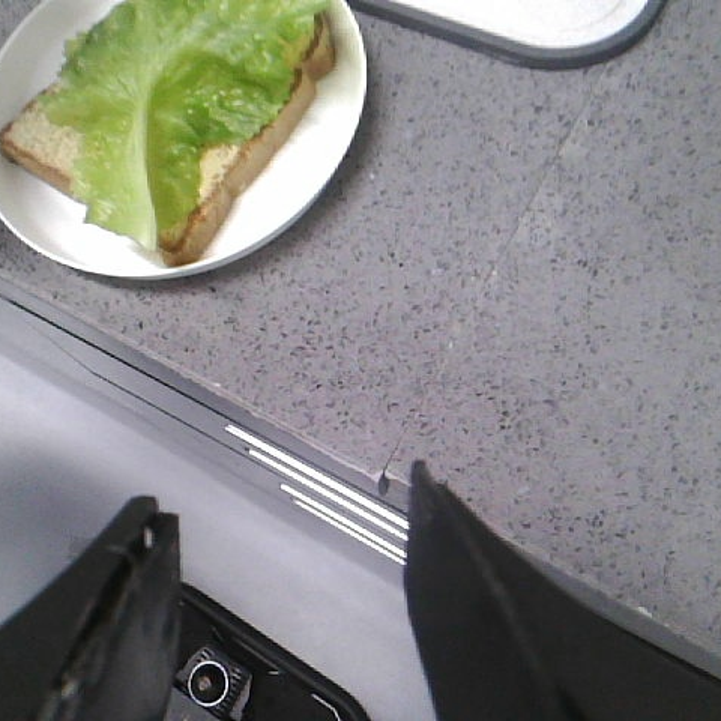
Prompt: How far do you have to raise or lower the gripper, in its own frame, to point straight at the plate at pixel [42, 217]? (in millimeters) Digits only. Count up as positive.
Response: 7

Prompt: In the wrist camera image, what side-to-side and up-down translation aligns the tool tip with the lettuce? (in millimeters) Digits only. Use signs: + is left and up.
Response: (46, 65)

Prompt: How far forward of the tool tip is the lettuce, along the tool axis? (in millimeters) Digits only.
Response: 230

